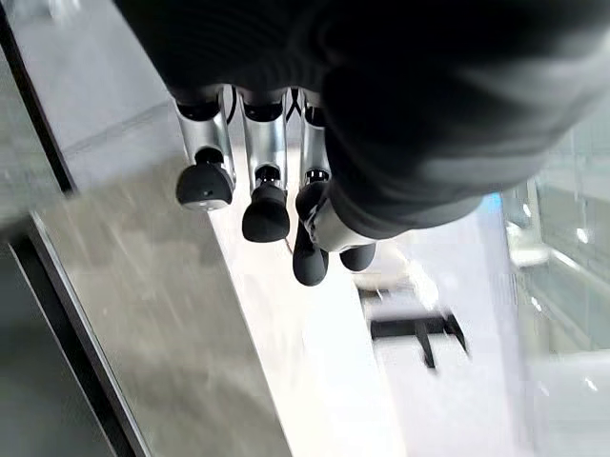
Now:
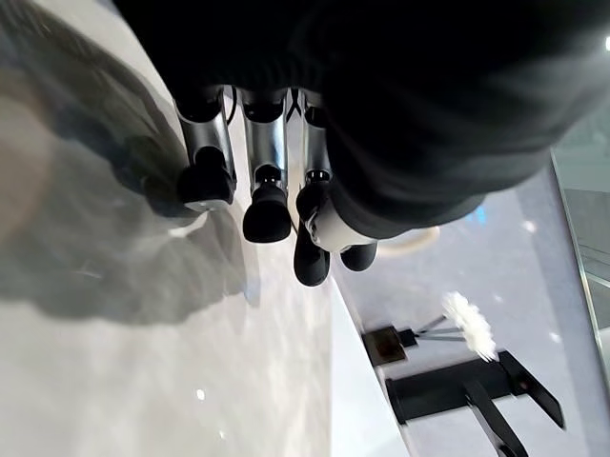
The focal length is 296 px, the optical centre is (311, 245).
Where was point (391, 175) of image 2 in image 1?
on the gripper
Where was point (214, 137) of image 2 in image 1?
on the gripper
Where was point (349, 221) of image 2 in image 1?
on the gripper
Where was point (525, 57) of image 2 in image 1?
on the gripper
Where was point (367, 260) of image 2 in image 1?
on the gripper
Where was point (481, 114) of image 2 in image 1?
on the gripper
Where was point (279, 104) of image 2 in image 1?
on the gripper
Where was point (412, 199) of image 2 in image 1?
on the gripper
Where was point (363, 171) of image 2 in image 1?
on the gripper
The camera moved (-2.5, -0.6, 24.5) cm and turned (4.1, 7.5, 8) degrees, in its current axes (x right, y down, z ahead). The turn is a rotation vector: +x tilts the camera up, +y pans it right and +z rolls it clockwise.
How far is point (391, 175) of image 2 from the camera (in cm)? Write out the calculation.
In image 1: it moves with the camera, so can't triangulate
Estimated depth ≈ 5.8 cm
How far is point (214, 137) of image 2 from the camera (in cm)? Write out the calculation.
In image 1: it moves with the camera, so can't triangulate
Estimated depth ≈ 13.2 cm
